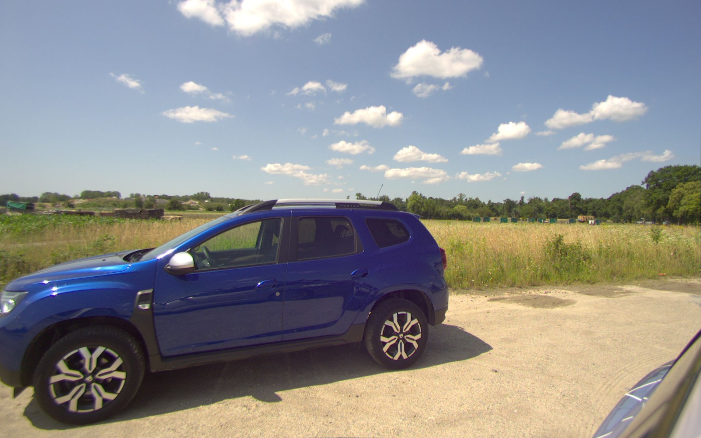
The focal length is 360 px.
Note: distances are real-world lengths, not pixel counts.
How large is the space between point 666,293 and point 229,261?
8.98 m

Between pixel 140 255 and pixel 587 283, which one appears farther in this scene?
pixel 587 283

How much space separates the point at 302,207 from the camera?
3.56 metres

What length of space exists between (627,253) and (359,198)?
1103 cm

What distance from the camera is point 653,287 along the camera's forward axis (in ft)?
27.7

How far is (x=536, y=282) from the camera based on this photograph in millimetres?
8622

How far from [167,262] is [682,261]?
45.2 feet

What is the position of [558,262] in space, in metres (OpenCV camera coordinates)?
(5.44, 1.18, 9.28)

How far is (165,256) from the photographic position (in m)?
3.00

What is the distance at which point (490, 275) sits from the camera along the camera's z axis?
853 cm

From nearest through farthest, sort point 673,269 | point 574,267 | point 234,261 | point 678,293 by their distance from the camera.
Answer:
point 234,261
point 678,293
point 574,267
point 673,269

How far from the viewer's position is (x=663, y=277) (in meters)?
9.60

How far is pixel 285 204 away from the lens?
12.7 ft

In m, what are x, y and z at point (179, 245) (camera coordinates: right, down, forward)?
(-1.41, 0.25, 3.07)

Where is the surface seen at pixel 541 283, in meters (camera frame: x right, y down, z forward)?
(4.64, 1.57, 8.58)

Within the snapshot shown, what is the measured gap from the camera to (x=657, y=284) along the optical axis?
29.4 ft

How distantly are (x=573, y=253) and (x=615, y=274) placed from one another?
1.07 m

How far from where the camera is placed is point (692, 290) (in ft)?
26.2

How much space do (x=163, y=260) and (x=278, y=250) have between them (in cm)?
94

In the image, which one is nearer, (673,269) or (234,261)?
(234,261)

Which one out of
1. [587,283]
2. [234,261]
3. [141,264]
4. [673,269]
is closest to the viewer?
[141,264]

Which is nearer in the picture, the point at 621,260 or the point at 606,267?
the point at 606,267

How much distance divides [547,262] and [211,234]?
31.0 feet
